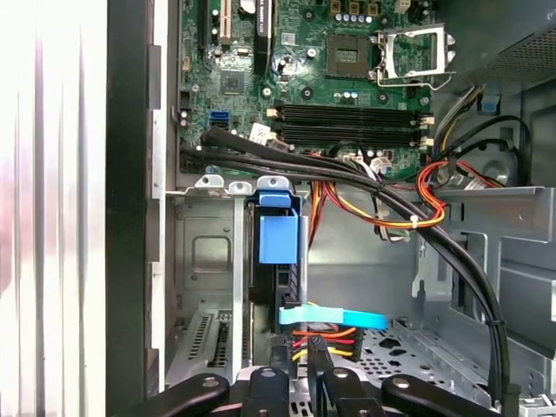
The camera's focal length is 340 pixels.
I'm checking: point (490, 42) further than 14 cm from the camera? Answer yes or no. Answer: yes
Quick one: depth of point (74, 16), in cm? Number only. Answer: 32.1
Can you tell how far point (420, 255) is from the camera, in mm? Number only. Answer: 300
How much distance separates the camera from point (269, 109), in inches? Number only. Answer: 12.1
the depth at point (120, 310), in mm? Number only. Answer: 165
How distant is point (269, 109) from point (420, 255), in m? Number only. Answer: 0.186
